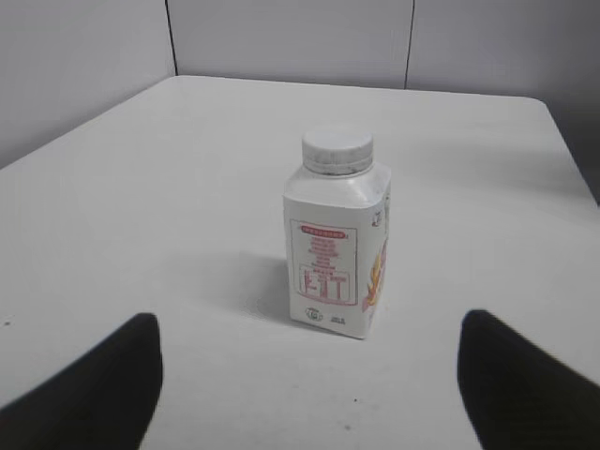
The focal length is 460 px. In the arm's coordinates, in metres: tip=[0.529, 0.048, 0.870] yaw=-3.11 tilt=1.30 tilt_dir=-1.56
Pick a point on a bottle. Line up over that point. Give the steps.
Bottle: pixel (337, 256)
Spot straight below the gripper: below the image
Gap right in the image ~ 0.026 m
Gap up in the image ~ 0.141 m
Image right, in the arm's axes = (cos(yaw), sin(yaw)) = (cos(-3.11), sin(-3.11)) = (-1.000, -0.032)
Image up, in the arm's axes = (-sin(yaw), cos(yaw)) = (0.032, -1.000)
Move = gap right * image right + gap up * image up = 0.026 * (-1.000, -0.032) + 0.141 * (0.032, -1.000) = (-0.021, -0.142) m
Goal = tip + move = (0.529, 0.048) + (-0.021, -0.142) = (0.508, -0.094) m
Length of the move = sqrt((-0.021)**2 + (-0.142)**2) = 0.144 m
Lined up to begin with (within 0.02 m)? 0.144 >= 0.02, so no
